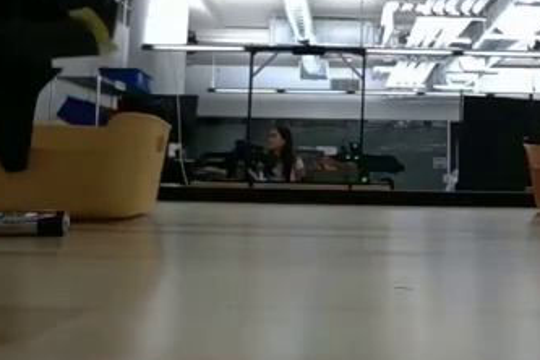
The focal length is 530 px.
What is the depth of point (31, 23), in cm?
28.6
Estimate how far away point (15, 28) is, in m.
0.28
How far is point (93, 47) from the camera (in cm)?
31.2
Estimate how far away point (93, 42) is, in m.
0.31
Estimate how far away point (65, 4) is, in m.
0.36
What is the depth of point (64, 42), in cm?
29.9
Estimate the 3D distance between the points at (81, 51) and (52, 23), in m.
0.02
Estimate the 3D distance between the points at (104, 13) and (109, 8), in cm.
0.5
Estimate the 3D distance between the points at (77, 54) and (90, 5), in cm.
9.0
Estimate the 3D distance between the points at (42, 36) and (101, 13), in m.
0.10
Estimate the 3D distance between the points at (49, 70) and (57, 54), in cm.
6.1
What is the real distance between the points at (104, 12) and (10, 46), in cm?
11.7
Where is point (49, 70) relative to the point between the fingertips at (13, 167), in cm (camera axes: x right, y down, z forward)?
3.6, -6.6, -2.1
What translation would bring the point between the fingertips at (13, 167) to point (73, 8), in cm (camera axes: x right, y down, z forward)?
4.2, -11.1, 0.0
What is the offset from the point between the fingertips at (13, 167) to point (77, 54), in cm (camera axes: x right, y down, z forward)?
7.6, -7.0, -6.3
